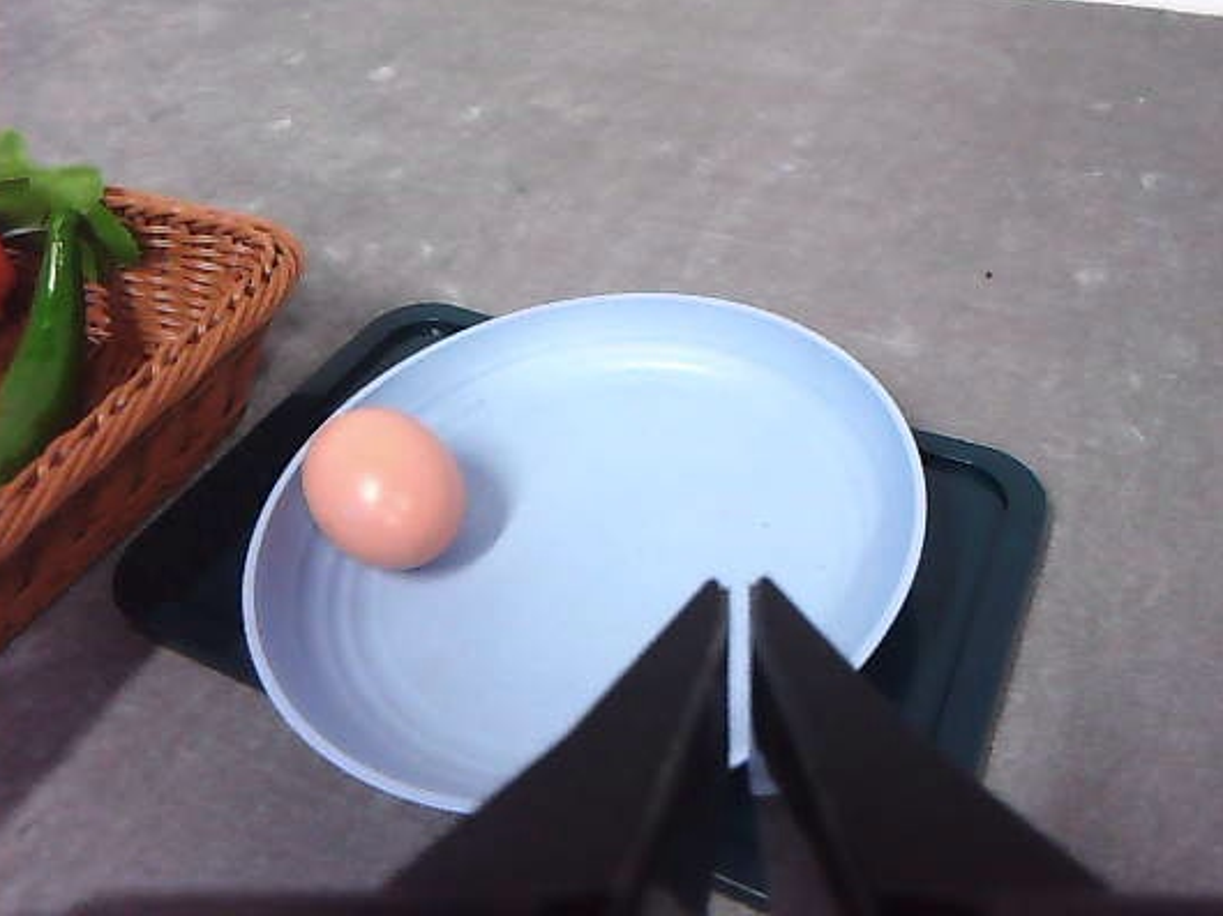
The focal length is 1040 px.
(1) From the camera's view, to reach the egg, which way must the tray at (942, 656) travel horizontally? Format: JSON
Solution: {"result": "left"}
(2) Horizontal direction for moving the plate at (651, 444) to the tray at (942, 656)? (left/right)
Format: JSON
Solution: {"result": "right"}
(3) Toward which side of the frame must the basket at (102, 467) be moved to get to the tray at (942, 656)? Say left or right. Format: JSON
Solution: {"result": "right"}
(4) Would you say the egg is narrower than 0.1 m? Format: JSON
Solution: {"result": true}
